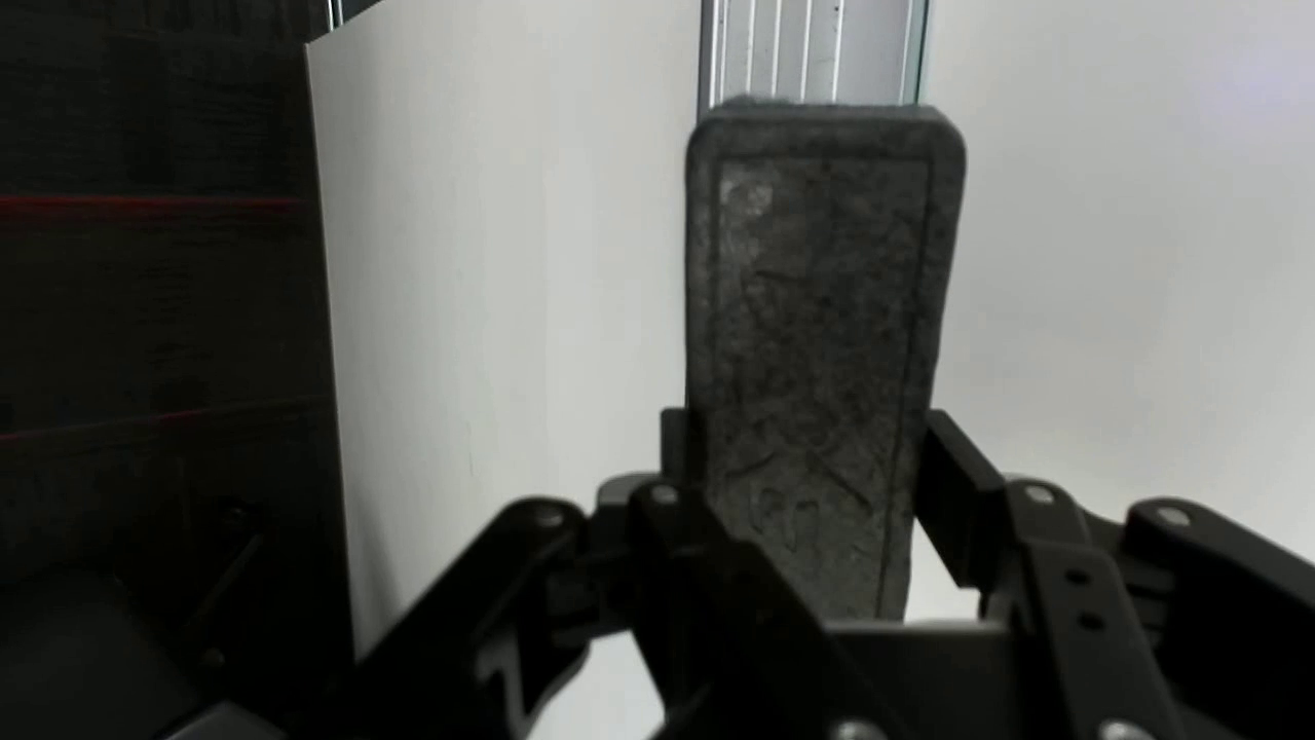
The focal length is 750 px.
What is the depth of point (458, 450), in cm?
69.7
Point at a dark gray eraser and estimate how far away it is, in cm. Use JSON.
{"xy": [822, 299], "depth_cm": 14.0}
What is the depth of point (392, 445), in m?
0.896
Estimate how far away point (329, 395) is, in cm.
116.9
